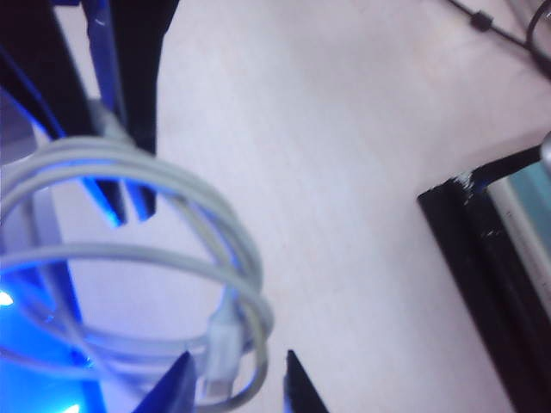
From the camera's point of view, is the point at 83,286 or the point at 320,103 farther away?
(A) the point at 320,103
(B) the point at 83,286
A
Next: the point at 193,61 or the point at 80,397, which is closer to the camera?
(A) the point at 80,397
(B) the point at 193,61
A
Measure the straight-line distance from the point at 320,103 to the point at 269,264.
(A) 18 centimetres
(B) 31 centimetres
A
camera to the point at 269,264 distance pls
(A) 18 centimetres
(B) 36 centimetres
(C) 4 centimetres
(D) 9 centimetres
B
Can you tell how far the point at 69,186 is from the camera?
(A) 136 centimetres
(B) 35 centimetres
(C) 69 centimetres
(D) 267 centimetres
B
